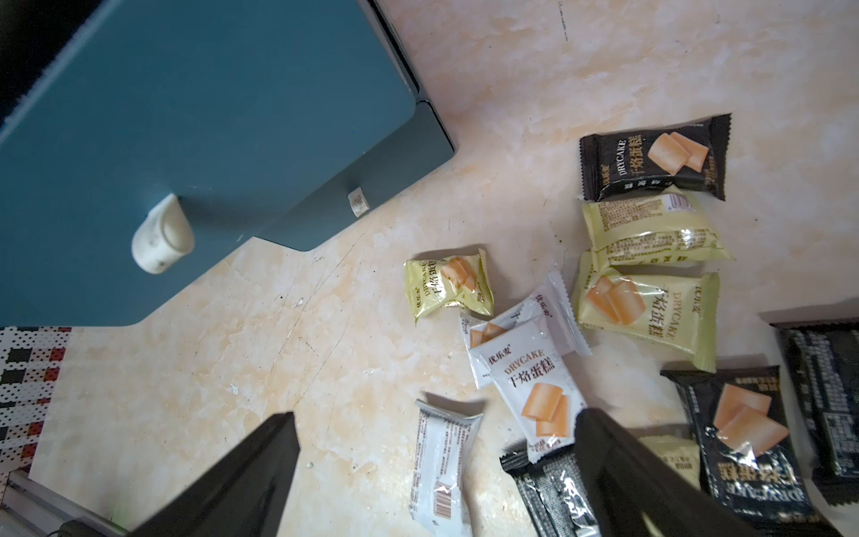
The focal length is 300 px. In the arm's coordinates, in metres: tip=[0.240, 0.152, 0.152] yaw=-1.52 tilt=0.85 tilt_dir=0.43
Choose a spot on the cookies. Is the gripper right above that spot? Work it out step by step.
Cookies: at (539, 389)
Going straight down, the gripper lands at: (502, 400)
Gap right in the picture ≈ 0.023 m
Gap up in the picture ≈ 0.007 m
Picture right, in the arm's axes = (cos(yaw), sin(yaw)) = (cos(-1.52), sin(-1.52)) = (0.051, -0.999)
Picture up, in the arm's axes = (-sin(yaw), cos(yaw)) = (0.999, 0.051)
Move = gap right × picture right + gap up × picture up = 0.023 × (0.051, -0.999) + 0.007 × (0.999, 0.051) = (0.008, -0.023) m
Target = tip + move = (0.240, 0.152) + (0.008, -0.023) = (0.248, 0.129) m
Length of the move = √(0.008² + (-0.023)²) = 0.024 m
Lined up (within 0.02 m)? 0.024 ≥ 0.02, so no
